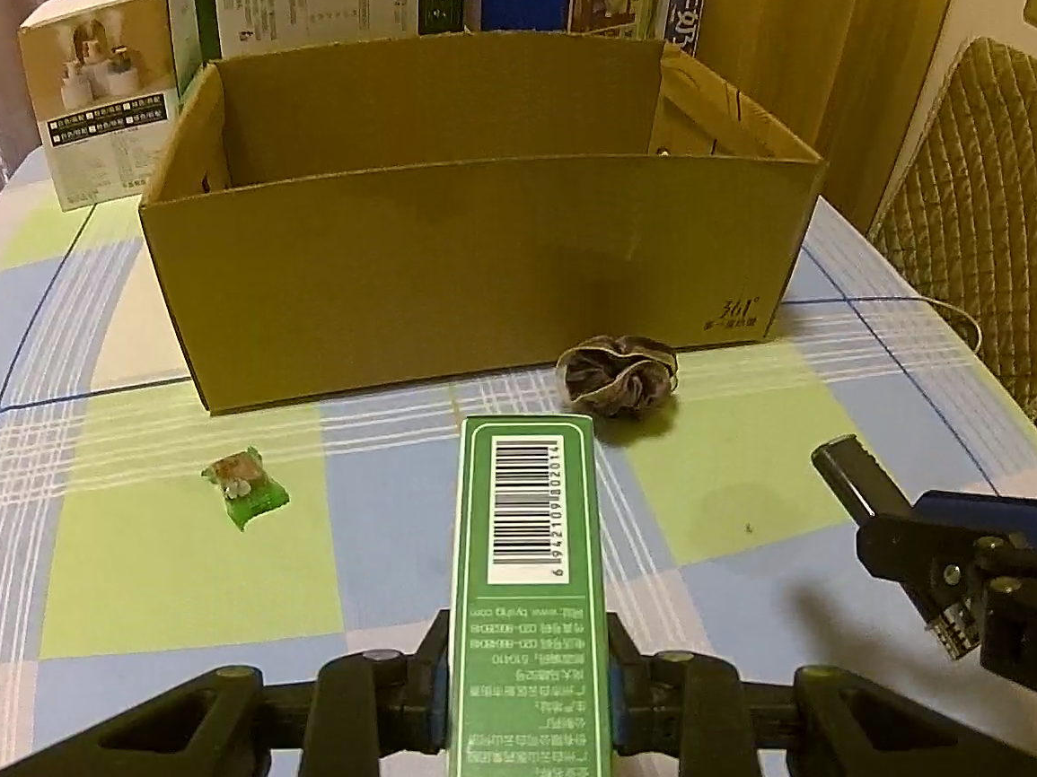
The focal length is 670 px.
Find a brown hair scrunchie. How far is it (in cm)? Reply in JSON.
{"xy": [619, 374], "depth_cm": 32.6}
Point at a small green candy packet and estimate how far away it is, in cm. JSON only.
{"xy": [245, 485], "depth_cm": 29.0}
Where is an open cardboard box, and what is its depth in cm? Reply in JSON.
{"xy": [477, 280], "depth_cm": 31.1}
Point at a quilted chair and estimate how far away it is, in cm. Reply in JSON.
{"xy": [1034, 217], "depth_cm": 65.3}
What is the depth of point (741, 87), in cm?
76.5
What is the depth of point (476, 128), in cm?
45.3
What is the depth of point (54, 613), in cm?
24.7
